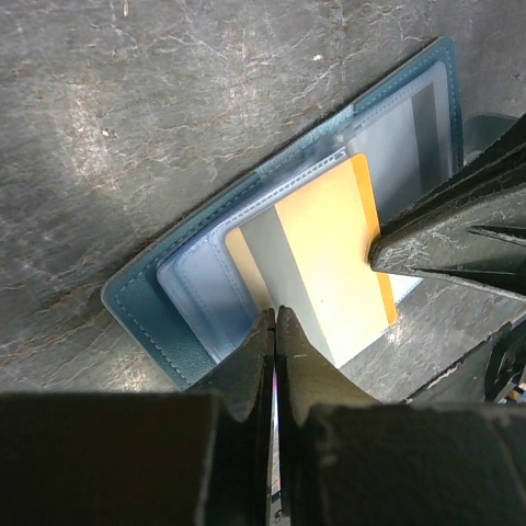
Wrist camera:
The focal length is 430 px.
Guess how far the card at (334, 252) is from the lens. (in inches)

6.2 inches.

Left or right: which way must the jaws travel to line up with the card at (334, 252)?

Right.

